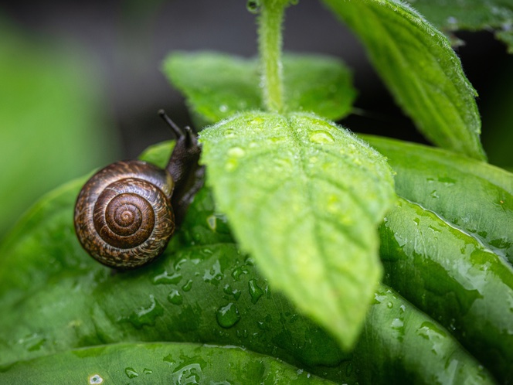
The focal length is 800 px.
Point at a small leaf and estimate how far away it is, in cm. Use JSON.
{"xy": [303, 208], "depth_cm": 13.7}
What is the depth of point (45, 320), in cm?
18.2
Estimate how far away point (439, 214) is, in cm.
16.2
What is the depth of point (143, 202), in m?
0.19
